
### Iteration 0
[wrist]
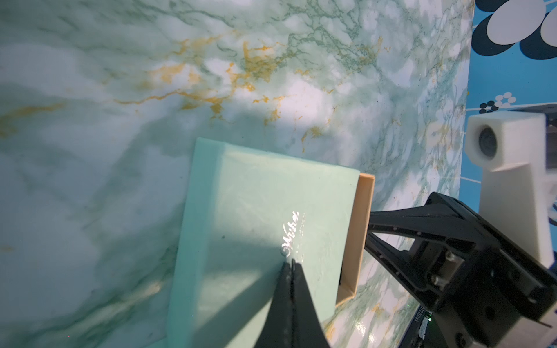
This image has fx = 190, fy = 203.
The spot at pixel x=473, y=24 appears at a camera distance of 443 millimetres.

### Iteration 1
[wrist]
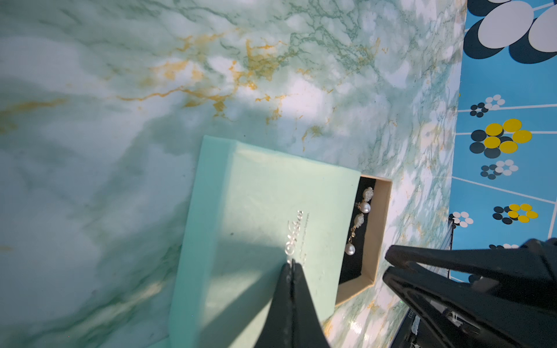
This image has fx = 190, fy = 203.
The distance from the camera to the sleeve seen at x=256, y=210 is 82 millimetres.
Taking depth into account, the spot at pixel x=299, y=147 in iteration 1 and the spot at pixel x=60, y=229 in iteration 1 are 120 millimetres apart.

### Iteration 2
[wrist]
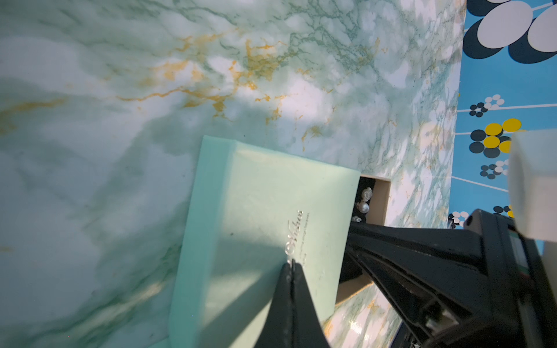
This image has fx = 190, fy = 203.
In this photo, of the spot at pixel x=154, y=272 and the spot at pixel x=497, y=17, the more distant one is the spot at pixel x=497, y=17.
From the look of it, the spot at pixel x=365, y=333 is 256 millimetres from the camera.
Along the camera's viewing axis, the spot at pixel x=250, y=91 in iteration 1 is 111 millimetres out.
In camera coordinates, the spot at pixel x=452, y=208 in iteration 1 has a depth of 575 millimetres.
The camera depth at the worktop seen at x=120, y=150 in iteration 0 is 79 millimetres.
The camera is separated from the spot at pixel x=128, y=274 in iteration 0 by 85 millimetres.
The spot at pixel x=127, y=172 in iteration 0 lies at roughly 81 millimetres from the camera.
